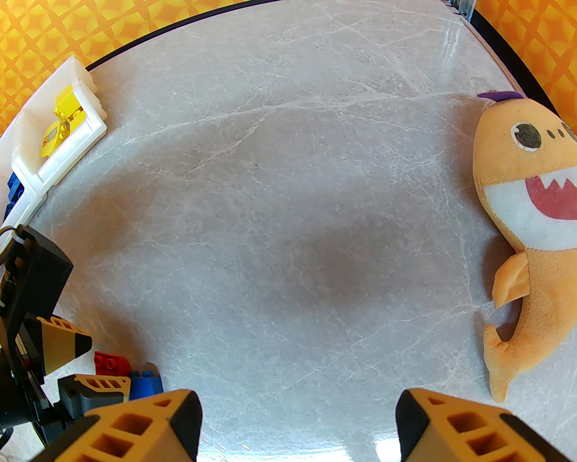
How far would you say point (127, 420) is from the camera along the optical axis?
0.064 metres

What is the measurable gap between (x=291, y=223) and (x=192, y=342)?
0.123 m

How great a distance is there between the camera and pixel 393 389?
0.638 feet

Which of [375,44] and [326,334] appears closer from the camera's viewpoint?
[326,334]

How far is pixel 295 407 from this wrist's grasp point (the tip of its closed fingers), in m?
0.129

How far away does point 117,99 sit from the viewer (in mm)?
316

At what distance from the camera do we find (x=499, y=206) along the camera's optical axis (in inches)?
6.57

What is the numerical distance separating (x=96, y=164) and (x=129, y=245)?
0.426 ft

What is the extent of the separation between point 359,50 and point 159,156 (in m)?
0.250

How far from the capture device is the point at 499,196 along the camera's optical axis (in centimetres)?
16.3

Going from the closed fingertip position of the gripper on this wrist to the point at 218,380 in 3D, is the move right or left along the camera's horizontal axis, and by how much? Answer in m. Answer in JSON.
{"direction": "left", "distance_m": 0.058}

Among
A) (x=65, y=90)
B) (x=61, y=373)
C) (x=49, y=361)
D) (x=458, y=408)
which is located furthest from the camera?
(x=65, y=90)

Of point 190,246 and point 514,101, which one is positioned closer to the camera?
point 514,101

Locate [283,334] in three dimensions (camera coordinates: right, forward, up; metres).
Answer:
(-0.005, 0.216, -0.063)

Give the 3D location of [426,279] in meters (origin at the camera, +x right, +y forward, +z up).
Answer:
(0.102, 0.213, -0.024)

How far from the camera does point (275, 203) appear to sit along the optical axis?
0.243 metres

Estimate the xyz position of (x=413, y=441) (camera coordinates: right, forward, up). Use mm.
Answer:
(38, 73, -60)

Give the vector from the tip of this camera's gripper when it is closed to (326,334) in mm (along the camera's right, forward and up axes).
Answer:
(23, 122, -14)

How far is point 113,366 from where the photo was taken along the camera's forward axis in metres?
0.200

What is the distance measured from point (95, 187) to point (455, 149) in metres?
0.373

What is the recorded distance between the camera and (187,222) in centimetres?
24.9

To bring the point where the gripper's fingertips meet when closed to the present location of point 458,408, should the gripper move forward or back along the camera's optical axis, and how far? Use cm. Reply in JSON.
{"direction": "back", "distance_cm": 2.0}

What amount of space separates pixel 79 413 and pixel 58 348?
0.092 meters

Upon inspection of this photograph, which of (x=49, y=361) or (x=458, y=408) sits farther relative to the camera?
(x=49, y=361)

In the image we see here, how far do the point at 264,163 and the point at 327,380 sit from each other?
0.183m

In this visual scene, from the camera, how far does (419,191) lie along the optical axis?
0.231m

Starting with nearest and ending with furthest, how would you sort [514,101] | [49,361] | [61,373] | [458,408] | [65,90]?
[458,408] < [514,101] < [49,361] < [61,373] < [65,90]
